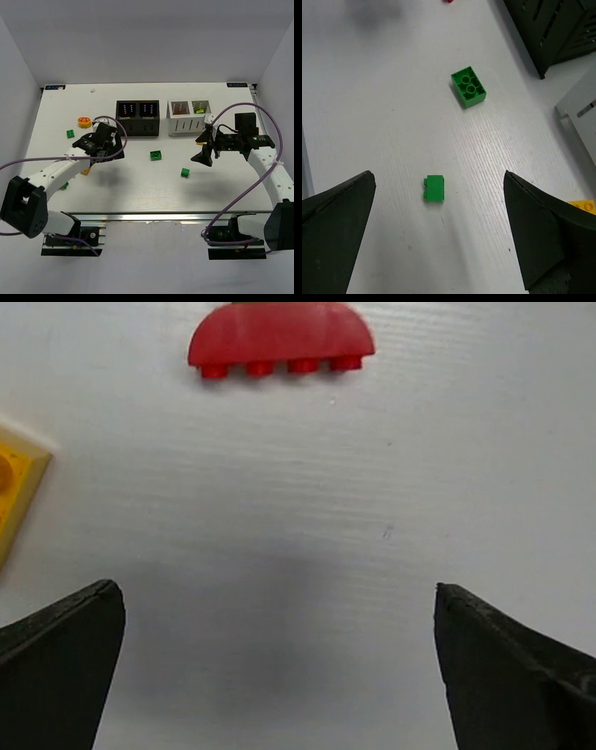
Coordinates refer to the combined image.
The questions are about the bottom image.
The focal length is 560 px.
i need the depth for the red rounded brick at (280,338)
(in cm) 18.7 centimeters
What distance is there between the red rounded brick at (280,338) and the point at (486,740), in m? 0.137 meters
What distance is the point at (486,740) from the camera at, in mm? 107 millimeters
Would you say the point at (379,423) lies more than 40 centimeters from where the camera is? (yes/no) no
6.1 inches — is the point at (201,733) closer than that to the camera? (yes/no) no
